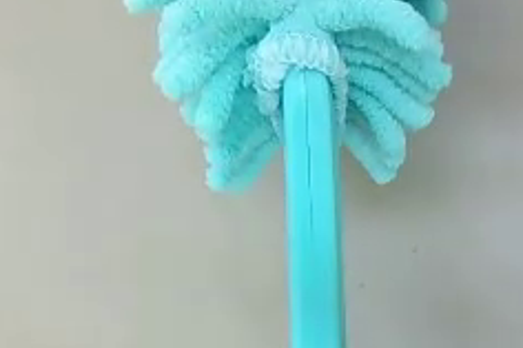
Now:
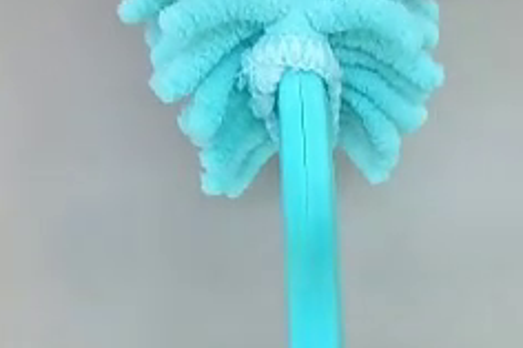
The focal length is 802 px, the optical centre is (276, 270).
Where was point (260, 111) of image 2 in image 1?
moved
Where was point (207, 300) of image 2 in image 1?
out of view
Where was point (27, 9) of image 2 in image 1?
out of view
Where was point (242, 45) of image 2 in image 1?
moved
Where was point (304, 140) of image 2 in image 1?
moved
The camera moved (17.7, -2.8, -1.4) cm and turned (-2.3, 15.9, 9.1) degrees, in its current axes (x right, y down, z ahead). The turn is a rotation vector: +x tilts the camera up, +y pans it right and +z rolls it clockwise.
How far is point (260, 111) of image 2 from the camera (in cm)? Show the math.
In image 1: it moved, so can't triangulate
Depth ≈ 14.7 cm
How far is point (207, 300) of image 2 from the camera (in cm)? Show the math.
In image 1: out of view, so can't triangulate
Depth ≈ 32.4 cm
